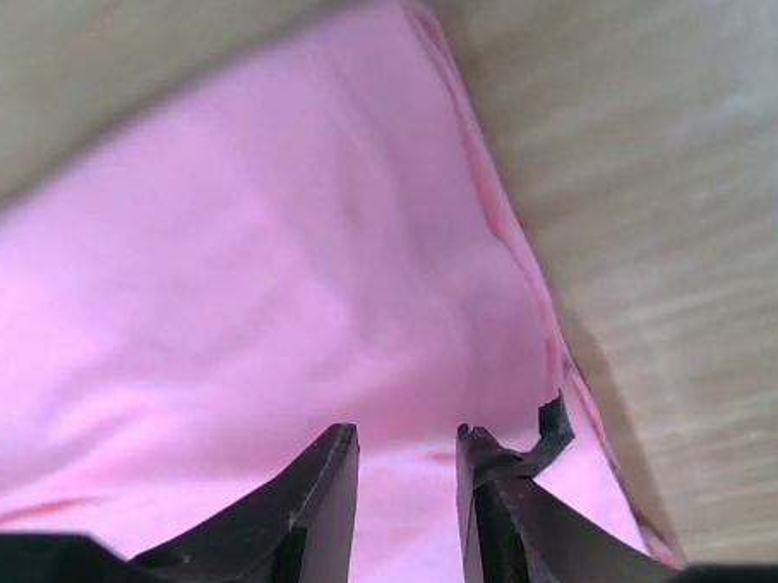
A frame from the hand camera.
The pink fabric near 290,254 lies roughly 5.5 cm from the fingertips.
